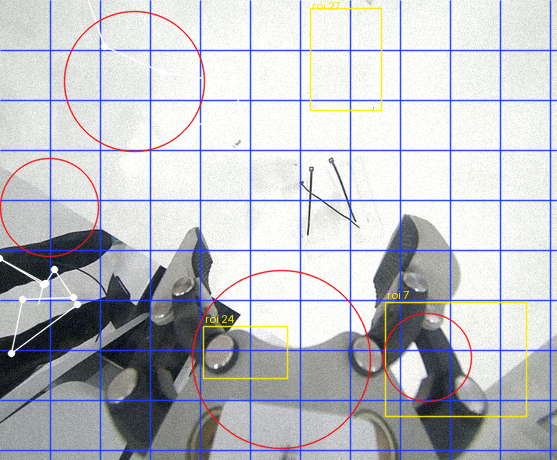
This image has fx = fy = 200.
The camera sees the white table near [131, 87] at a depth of 235 mm.
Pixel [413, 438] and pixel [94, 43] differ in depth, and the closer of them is pixel [413, 438].
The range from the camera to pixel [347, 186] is 249 mm.
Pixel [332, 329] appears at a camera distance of 293 mm.
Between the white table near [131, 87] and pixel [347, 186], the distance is 289 mm.
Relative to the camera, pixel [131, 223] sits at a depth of 271 mm.
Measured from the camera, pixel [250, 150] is 245 mm away.
